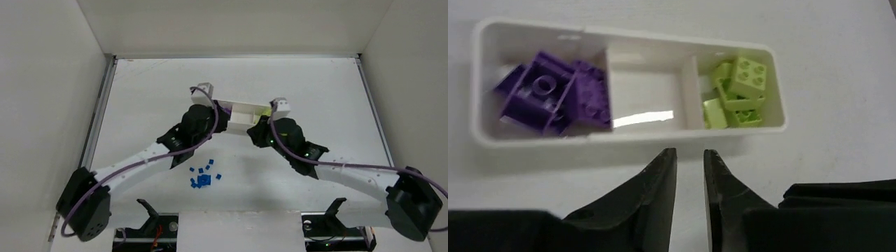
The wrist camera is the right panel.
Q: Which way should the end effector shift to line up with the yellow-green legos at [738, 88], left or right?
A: My answer: right.
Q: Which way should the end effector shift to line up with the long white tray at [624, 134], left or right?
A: My answer: left.
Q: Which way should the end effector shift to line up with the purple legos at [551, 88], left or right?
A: My answer: left.
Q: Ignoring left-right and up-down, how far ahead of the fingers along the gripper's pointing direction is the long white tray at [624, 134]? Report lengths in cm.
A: 7.0 cm from the fingertips.
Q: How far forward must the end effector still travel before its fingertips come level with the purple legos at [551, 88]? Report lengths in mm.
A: It's 86 mm.
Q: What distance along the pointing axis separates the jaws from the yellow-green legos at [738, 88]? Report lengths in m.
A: About 0.149 m along the axis.
